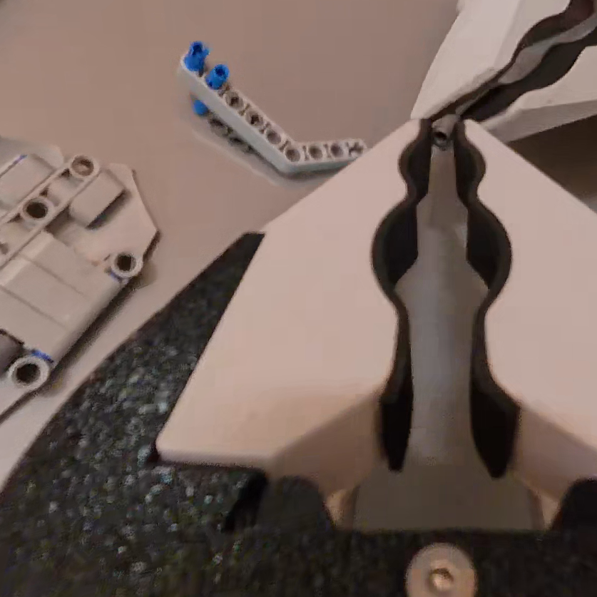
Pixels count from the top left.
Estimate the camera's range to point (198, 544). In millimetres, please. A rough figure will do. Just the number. 66
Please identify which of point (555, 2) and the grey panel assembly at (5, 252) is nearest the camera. point (555, 2)
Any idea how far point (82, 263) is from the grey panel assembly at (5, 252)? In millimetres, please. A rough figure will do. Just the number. 17
